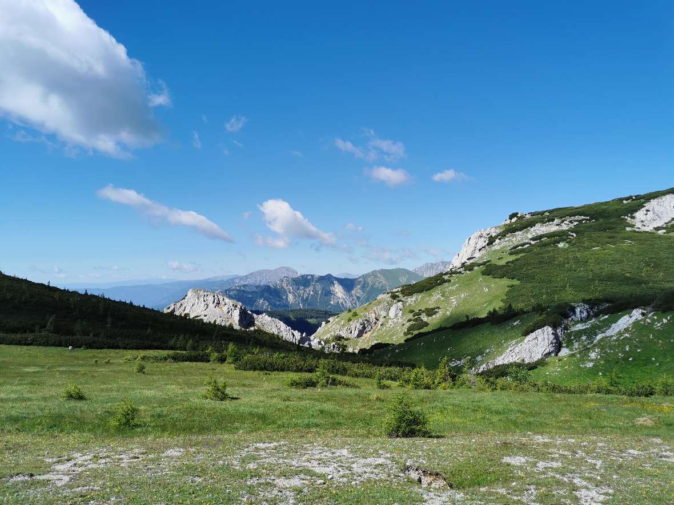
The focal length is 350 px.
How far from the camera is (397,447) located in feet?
72.1

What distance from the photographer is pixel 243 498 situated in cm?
1362

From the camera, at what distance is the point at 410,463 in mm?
18625

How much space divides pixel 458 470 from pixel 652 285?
297ft

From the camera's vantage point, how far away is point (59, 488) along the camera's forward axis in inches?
558

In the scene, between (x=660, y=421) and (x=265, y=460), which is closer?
(x=265, y=460)

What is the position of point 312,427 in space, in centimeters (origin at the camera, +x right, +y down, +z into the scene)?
(-213, 1542, 3039)

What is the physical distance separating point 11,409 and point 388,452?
32.0 meters

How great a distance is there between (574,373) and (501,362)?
46.5 ft

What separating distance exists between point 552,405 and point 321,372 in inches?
1284

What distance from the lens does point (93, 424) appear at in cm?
2736

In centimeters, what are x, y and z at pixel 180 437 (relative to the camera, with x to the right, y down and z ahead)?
(-1109, 1312, 2444)

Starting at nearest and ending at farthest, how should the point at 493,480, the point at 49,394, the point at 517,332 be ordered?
the point at 493,480
the point at 49,394
the point at 517,332

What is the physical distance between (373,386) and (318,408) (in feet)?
81.7

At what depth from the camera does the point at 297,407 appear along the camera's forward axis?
36.3 meters

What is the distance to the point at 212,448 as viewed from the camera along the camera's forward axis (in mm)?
21359

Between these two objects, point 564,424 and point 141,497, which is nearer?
point 141,497

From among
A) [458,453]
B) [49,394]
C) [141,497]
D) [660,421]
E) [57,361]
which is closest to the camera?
[141,497]

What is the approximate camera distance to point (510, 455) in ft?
66.1

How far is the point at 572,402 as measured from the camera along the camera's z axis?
39.9 meters

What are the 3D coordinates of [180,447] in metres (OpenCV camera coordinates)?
(-9.72, 12.12, 21.50)

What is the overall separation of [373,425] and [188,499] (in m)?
21.0

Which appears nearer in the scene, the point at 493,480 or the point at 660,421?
the point at 493,480
